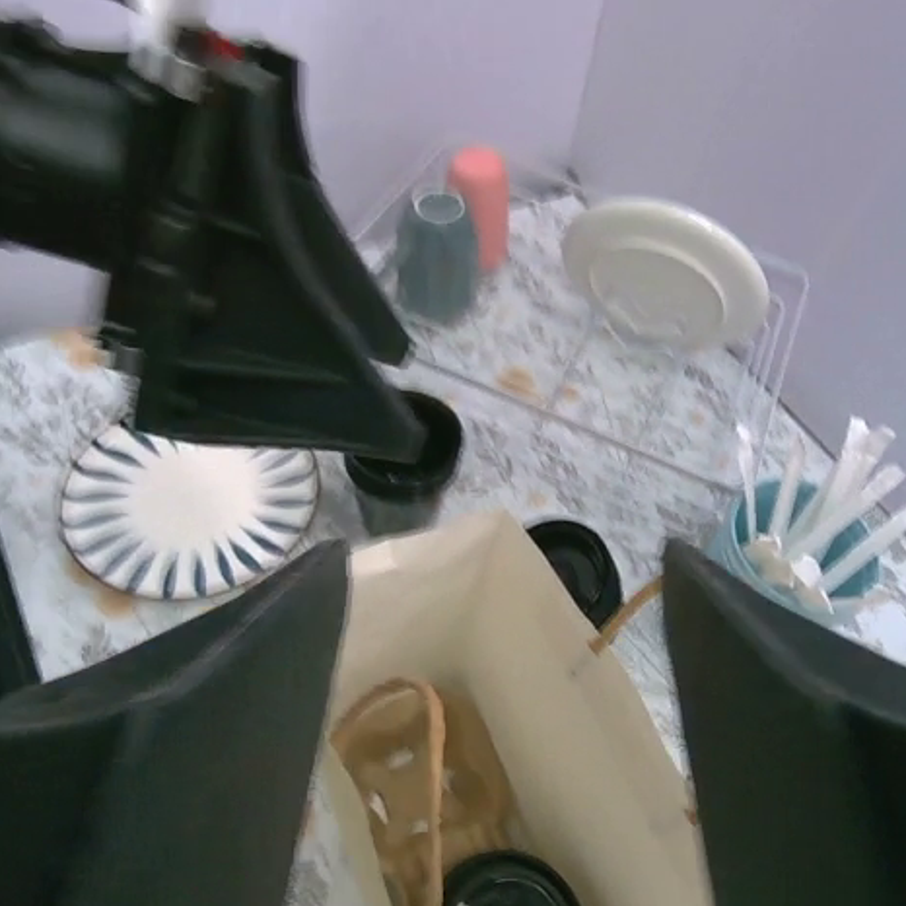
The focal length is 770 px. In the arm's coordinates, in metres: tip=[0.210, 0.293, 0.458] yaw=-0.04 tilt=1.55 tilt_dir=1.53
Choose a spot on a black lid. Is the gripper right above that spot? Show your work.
Black lid: pixel (502, 883)
Going straight down, the gripper lands at: (429, 877)
Gap right in the image ≈ 0.038 m
Gap up in the image ≈ -0.002 m
Image right, in the arm's axes = (cos(yaw), sin(yaw)) = (cos(-0.04), sin(-0.04)) = (0.999, -0.040)
Image up, in the arm's axes = (-sin(yaw), cos(yaw)) = (0.040, 0.999)
Move = gap right * image right + gap up * image up = 0.038 * (0.999, -0.040) + (-0.002) * (0.040, 0.999) = (0.038, -0.004) m
Goal = tip + move = (0.210, 0.293) + (0.038, -0.004) = (0.248, 0.289) m
Distance to move = sqrt(0.038^2 + (-0.004)^2) = 0.038 m
Lined up (within 0.02 m)? 0.038 >= 0.02, so no
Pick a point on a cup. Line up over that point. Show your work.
Cup: pixel (399, 498)
Going straight down, the gripper lands at: (429, 877)
Gap right in the image ≈ -0.039 m
Gap up in the image ≈ 0.246 m
Image right, in the arm's axes = (cos(yaw), sin(yaw)) = (cos(-0.04), sin(-0.04)) = (0.999, -0.040)
Image up, in the arm's axes = (-sin(yaw), cos(yaw)) = (0.040, 0.999)
Move = gap right * image right + gap up * image up = -0.039 * (0.999, -0.040) + 0.246 * (0.040, 0.999) = (-0.029, 0.247) m
Goal = tip + move = (0.210, 0.293) + (-0.029, 0.247) = (0.181, 0.540) m
Distance to move = sqrt((-0.029)^2 + 0.247^2) = 0.249 m
Lined up to begin with (within 0.02 m)? 0.249 >= 0.02, so no
